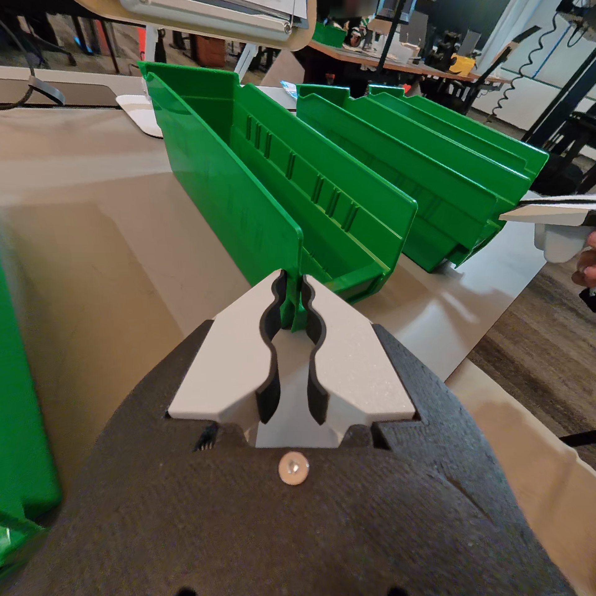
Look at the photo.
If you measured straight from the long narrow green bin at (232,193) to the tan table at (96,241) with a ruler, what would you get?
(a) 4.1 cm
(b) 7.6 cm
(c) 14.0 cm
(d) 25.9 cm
c
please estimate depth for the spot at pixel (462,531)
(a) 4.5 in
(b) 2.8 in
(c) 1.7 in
c
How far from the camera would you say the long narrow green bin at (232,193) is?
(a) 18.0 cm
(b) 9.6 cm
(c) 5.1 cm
a
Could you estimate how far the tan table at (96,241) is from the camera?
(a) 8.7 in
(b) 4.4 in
a
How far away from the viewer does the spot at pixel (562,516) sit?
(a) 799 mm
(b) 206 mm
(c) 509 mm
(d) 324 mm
b
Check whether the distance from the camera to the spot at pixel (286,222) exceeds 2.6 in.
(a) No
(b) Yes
b
